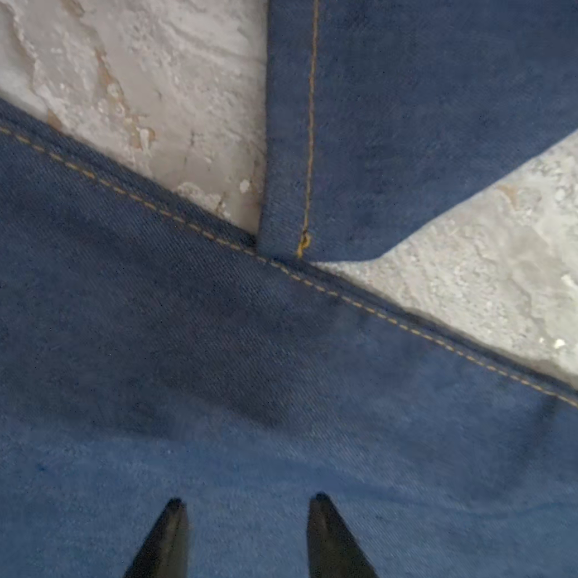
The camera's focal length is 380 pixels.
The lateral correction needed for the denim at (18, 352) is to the left.
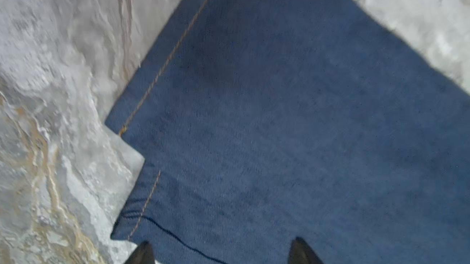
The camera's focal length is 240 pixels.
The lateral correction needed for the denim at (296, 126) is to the right.
